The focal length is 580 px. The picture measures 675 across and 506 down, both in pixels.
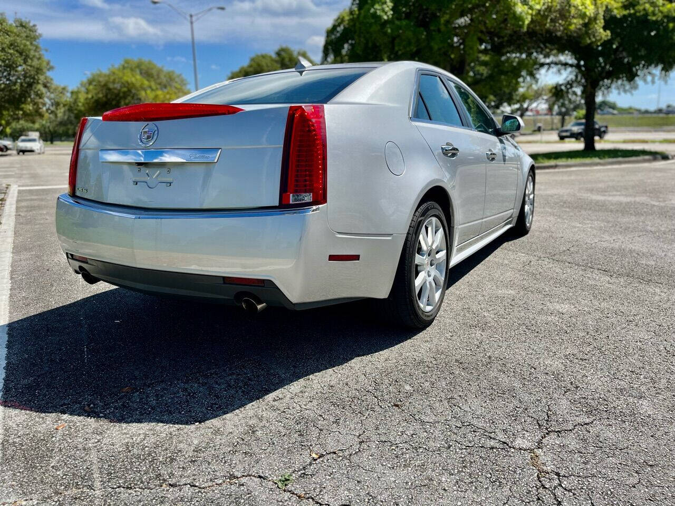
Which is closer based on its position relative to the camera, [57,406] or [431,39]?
[57,406]

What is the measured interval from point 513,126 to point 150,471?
4.17 m

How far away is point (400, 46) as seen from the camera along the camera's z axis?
17.8 m

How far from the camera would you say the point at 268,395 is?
281 cm

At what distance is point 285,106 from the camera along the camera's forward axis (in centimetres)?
282

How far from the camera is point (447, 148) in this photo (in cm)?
378

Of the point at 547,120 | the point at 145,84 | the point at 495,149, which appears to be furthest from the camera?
the point at 547,120

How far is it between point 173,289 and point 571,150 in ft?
82.4

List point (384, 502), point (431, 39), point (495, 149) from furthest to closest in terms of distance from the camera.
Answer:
1. point (431, 39)
2. point (495, 149)
3. point (384, 502)

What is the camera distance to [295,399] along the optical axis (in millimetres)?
2771

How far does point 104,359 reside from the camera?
10.6 ft

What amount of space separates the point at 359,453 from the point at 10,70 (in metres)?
45.8

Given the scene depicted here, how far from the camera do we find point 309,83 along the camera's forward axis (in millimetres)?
3541

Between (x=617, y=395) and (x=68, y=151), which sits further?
(x=68, y=151)

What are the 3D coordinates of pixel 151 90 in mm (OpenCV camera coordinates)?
(-18094, -15791, 56031)

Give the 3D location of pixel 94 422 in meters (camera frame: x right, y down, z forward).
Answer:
(-1.08, 0.75, 2.57)

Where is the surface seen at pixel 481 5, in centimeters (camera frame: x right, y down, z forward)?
(426, -733, 1706)

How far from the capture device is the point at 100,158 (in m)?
3.25

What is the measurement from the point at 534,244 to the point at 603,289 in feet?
5.62

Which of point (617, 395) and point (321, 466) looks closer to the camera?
point (321, 466)

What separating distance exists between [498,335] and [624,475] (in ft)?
4.70

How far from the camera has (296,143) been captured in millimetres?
2744

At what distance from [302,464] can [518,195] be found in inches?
170
